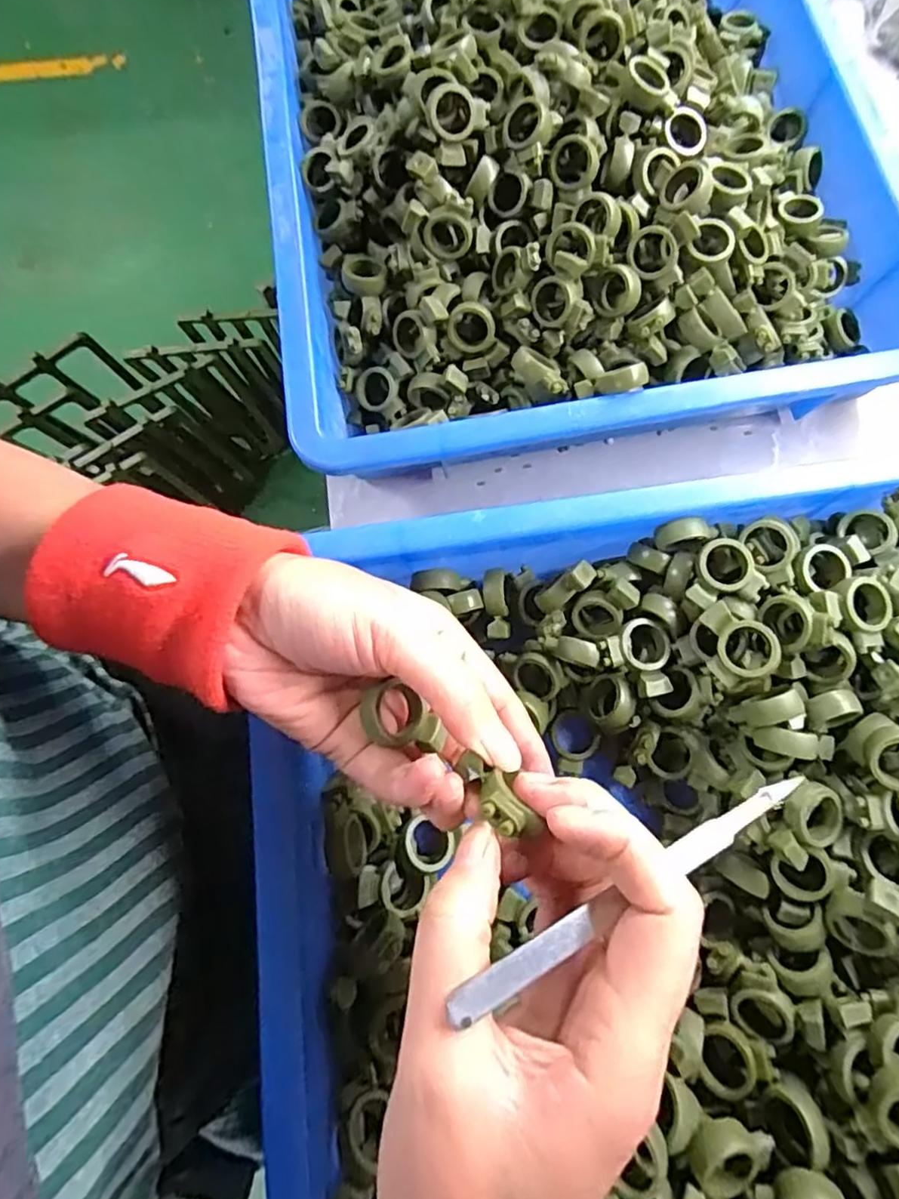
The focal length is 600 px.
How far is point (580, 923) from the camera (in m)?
0.188
